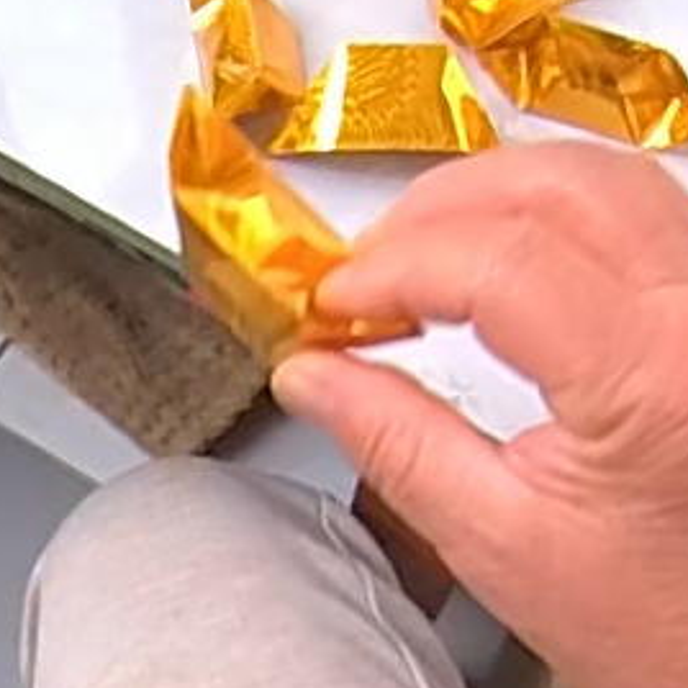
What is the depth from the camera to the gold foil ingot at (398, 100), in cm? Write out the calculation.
Edges: (272, 141), (497, 139)
Physical span across the line of sight ~ 6.6 cm
Span in the image = sqrt((497 - 272)**2 + (141 - 139)**2) = 225 px
Focal length ~ 1450 px
Depth = focal length * physical span / span in the image = 1450 * 6.6 / 225 = 42.5 cm
